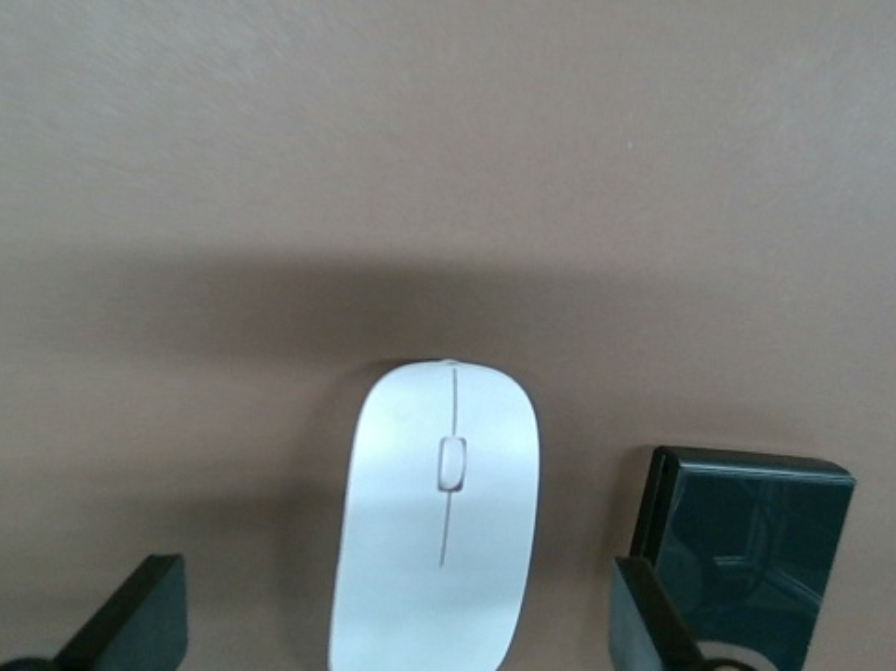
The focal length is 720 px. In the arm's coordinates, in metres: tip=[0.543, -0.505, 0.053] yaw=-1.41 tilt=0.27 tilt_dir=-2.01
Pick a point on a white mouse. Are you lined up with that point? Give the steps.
White mouse: pixel (439, 554)
Going straight down, the gripper lands at: (375, 490)
Error right in the picture ≈ 0.018 m
Error up in the picture ≈ -0.022 m
Picture right, in the arm's axes = (cos(yaw), sin(yaw)) = (cos(-1.41), sin(-1.41)) = (0.160, -0.987)
Picture up, in the arm's axes = (-sin(yaw), cos(yaw)) = (0.987, 0.160)
Move = error right × picture right + error up × picture up = 0.018 × (0.160, -0.987) + (-0.022) × (0.987, 0.160) = (-0.019, -0.021) m
Goal = tip + move = (0.543, -0.505) + (-0.019, -0.021) = (0.524, -0.526) m
Length of the move = √((-0.019)² + (-0.021)²) = 0.028 m
Lined up (within 0.02 m)? 0.028 ≥ 0.02, so no
